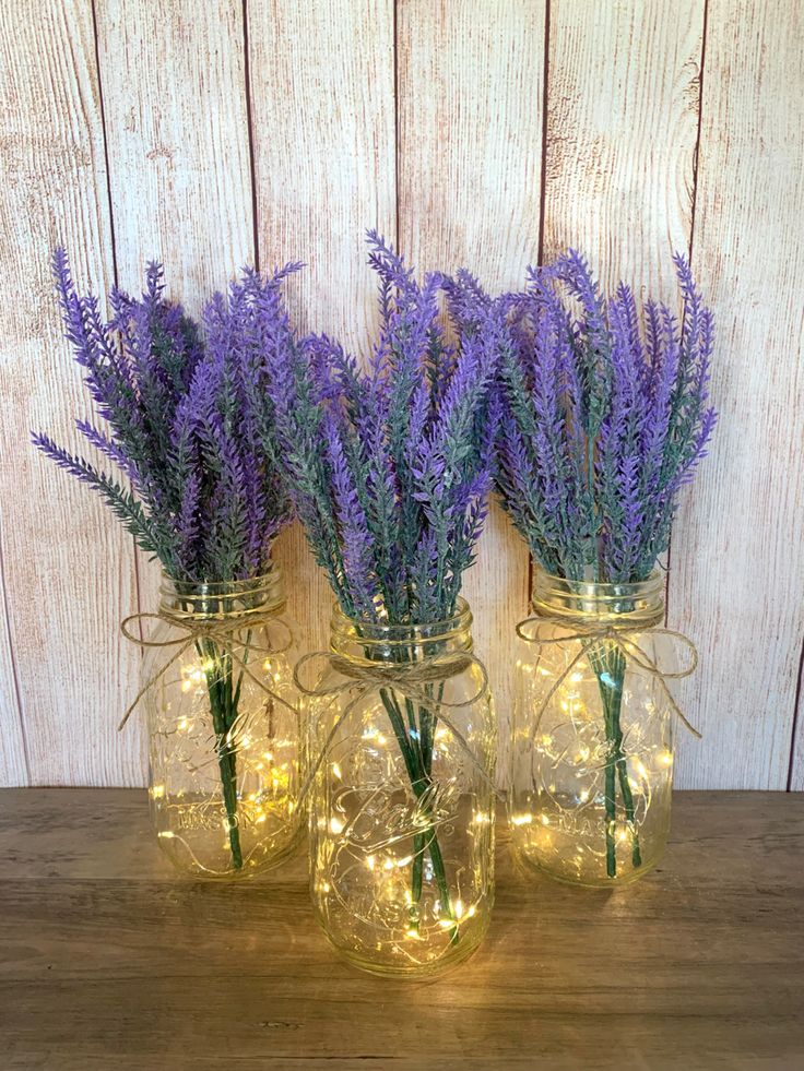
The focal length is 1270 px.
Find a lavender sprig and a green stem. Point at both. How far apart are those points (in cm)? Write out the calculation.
Lavender sprig: at (186, 445), depth ≈ 65.7 cm
Green stem: at (420, 790), depth ≈ 66.1 cm
Difference across the image ≈ 21.6 cm
Depth difference = 66.1 - 65.7 = 0.4 cm
Straight-line distance = √(difference across the image² + depth difference²) = √(21.6² + 0.4²) = 21.6 cm
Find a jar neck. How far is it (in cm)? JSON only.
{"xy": [400, 638], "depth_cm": 64.0}
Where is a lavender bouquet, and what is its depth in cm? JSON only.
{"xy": [398, 472], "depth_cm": 63.6}
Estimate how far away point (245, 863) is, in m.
0.731
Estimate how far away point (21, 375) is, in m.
0.771
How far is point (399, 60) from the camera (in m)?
0.718
